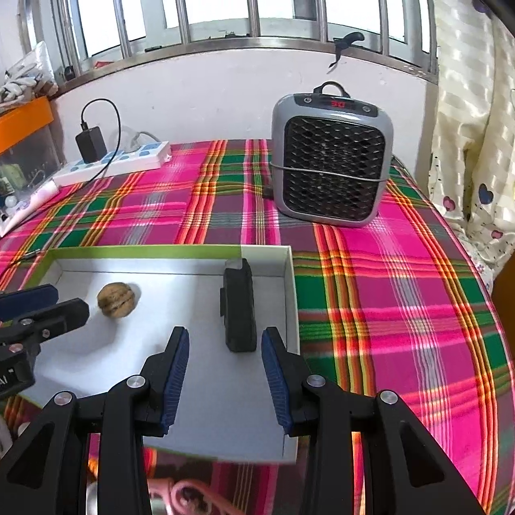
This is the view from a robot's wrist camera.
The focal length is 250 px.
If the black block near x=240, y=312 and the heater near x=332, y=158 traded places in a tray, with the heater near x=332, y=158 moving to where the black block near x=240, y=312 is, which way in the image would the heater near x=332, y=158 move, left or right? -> Left.
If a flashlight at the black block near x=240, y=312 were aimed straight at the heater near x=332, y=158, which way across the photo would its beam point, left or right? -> Right.
